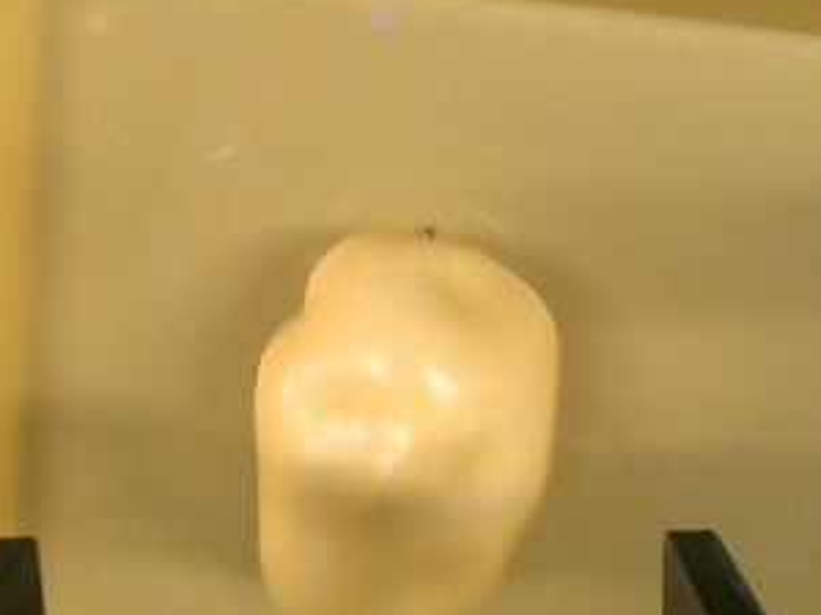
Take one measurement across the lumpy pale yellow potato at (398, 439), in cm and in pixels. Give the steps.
Real size ≈ 5.9 cm
Edges: (256, 439), (550, 439)
Size in the image = 550 - 256 = 294 px
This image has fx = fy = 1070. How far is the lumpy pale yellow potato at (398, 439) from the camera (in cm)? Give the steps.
Distance = focal length × real size / size in the image = 1070 × 5.9 / 294 = 21.5 cm
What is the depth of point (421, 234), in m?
0.252
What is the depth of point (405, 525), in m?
0.207
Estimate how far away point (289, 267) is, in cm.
25.6
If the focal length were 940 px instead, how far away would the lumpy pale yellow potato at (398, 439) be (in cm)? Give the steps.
Distance = focal length × real size / size in the image = 940 × 5.9 / 294 = 18.9 cm
